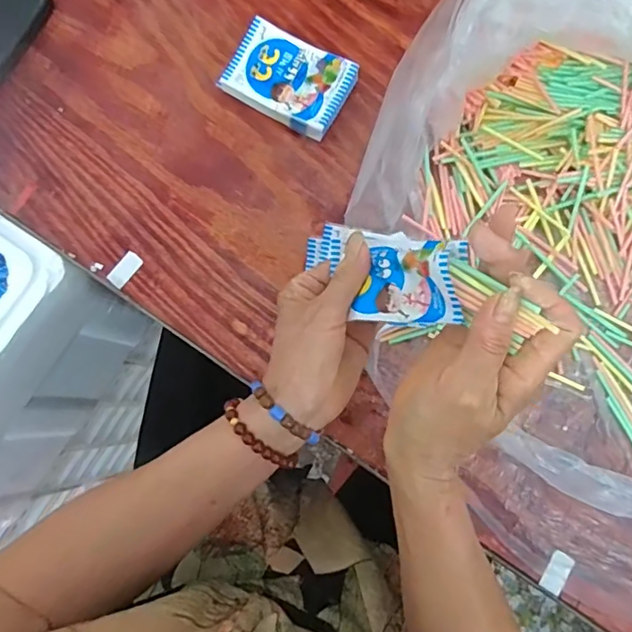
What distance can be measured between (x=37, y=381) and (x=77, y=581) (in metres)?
0.261

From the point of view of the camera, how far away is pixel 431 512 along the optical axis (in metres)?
0.306

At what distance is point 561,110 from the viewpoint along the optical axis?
438 mm

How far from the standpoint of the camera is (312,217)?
1.548 feet

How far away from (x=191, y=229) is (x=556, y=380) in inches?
13.57

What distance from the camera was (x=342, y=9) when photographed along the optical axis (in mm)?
498

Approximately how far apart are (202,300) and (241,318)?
1.54 inches

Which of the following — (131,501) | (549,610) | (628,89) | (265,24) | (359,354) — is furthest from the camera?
(549,610)

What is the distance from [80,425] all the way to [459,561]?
0.508 metres

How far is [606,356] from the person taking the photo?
42.8 cm

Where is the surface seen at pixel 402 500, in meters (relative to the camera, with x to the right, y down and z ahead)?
(0.052, 0.109, 0.312)

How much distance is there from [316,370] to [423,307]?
77 mm

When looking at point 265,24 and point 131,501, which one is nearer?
point 131,501

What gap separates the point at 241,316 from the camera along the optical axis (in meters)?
0.464

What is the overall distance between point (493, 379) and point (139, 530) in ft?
0.768

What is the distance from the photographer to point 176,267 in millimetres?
475

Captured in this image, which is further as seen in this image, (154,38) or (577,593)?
(154,38)

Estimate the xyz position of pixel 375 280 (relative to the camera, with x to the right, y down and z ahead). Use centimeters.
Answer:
(4.0, -2.4, 34.1)

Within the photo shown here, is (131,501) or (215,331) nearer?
(131,501)

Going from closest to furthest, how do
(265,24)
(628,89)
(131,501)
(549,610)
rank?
(131,501) < (628,89) < (265,24) < (549,610)

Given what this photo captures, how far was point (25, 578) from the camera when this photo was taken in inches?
12.72

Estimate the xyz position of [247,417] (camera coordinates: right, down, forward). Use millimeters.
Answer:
(-43, 64, 339)

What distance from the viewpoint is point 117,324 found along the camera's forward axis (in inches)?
23.71
